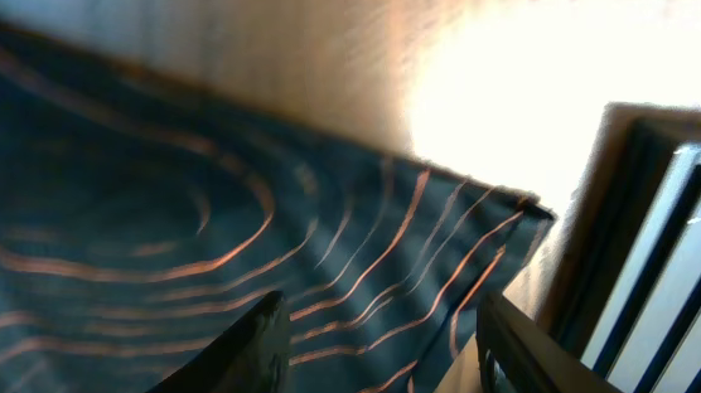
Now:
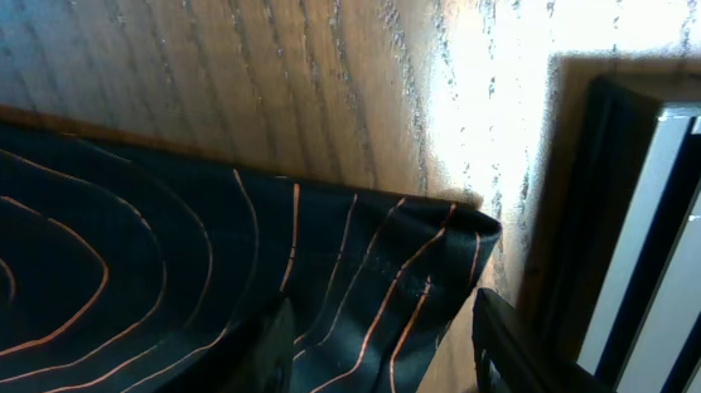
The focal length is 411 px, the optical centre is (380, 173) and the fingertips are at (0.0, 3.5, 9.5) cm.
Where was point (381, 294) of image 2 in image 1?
[460, 258]
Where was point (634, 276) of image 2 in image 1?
[646, 265]
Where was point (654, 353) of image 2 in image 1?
[651, 330]
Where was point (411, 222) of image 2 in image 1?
[495, 206]
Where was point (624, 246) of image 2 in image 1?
[642, 239]
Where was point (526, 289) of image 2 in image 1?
[562, 269]
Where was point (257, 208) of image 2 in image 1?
[393, 186]
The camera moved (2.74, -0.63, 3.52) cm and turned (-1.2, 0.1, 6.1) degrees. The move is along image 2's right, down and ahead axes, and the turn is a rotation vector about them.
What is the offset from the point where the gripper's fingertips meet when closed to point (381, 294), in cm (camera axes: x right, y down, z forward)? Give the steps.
Same point in image 1: (460, 258)
Lens distortion: small
Without the rotation = (460, 258) rotated by (1.2, -0.1, -6.1) degrees = (467, 240)
Parallax in x = 467 - 381 = 86 px
Pixels from centre = 467 - 380 = 87 px
Depth = (focal length * move right - pixels from centre * move ahead) / parallax = (411 * 2.74 - 87 * 3.52) / 86 = (1126.14 - 306.24) / 86 = 819.9 / 86 = 9.5 cm
Right of the camera = (x - centre x) * depth / focal length = (381 - 380) * 9.5 / 411 = 0.0 cm
Down from the camera = (y - centre y) * depth / focal length = (294 - 173) * 9.5 / 411 = 2.8 cm
Offset = (right, down, depth) - fingertips = (0.0, 2.8, 9.5) - (0.0, 3.5, 9.5) = (0.0, -0.7, 0.0) cm
Between the fingers? yes
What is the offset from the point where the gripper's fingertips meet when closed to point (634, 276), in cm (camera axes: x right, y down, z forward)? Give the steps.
Same point in image 1: (646, 265)
Lens distortion: small
Without the rotation = (646, 265) rotated by (1.2, -0.1, -6.1) degrees = (652, 227)
Parallax in y = 227 - 276 = -49 px
Pixels from centre = 227 - 173 = 54 px
Depth = (focal length * move down - pixels from centre * move ahead) / parallax = (411 * (-0.63) - 54 * 3.52) / (-49) = (-258.93 - 190.08) / (-49) = -449.01 / (-49) = 9.2 cm
Right of the camera = (x - centre x) * depth / focal length = (634 - 380) * 9.2 / 411 = 5.7 cm
Down from the camera = (y - centre y) * depth / focal length = (276 - 173) * 9.2 / 411 = 2.3 cm
Offset = (right, down, depth) - fingertips = (5.7, 2.3, 9.2) - (0.0, 3.5, 9.5) = (5.7, -1.2, -0.3) cm
Between the fingers? no
